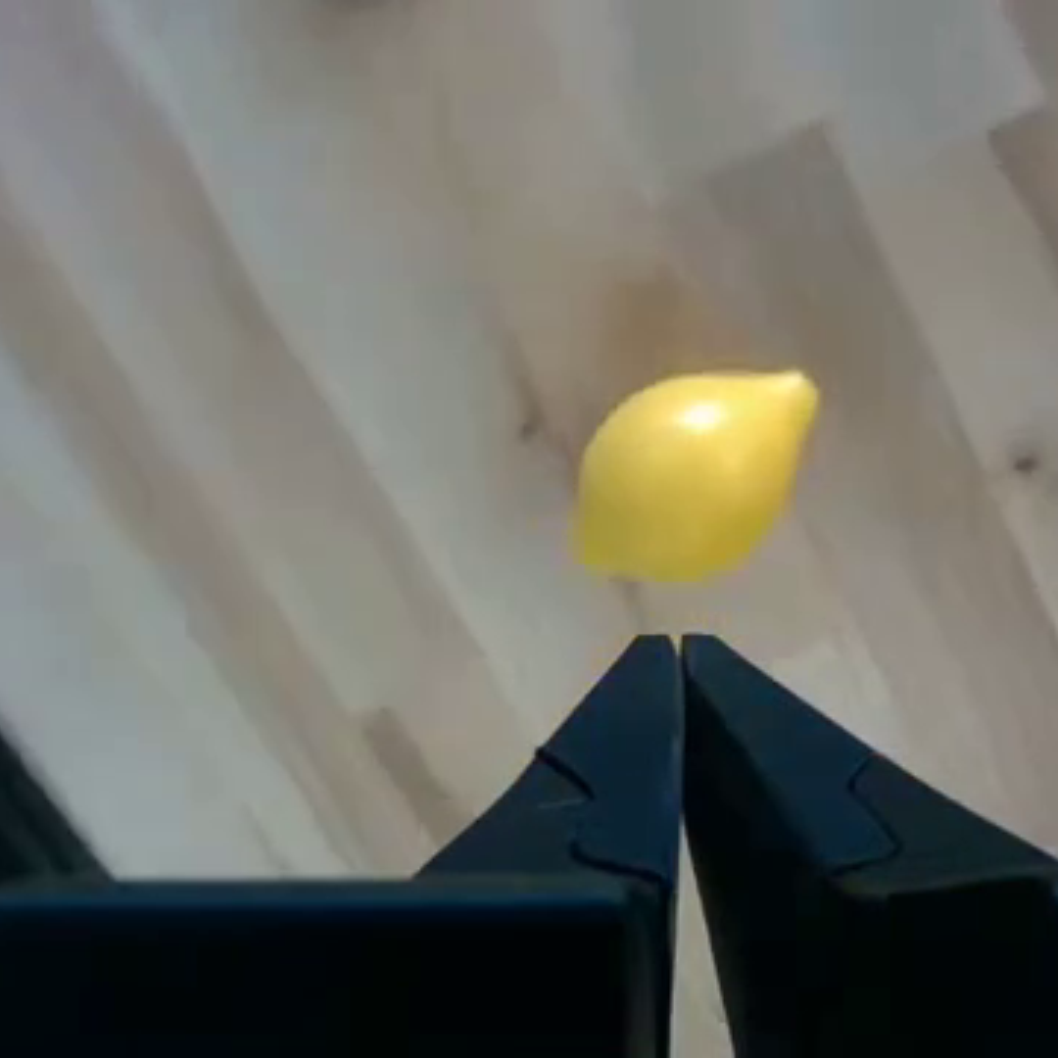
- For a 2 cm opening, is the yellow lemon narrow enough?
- no
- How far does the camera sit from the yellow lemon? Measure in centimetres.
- around 20.0 cm
